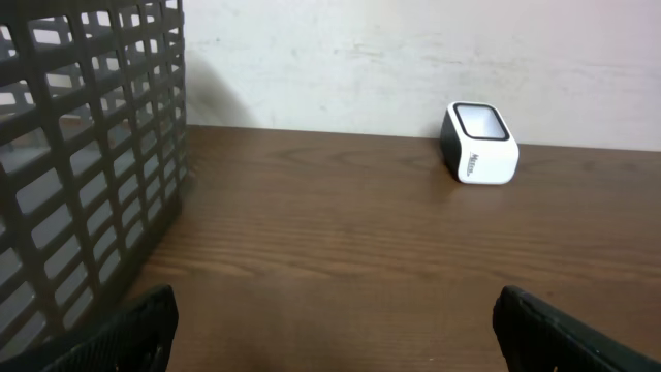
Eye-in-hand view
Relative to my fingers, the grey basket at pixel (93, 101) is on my left.
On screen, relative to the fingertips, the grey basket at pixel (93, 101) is higher.
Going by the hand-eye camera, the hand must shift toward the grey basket up.
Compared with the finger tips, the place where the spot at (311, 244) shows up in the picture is higher.
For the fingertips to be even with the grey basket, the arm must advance 12.8 centimeters.
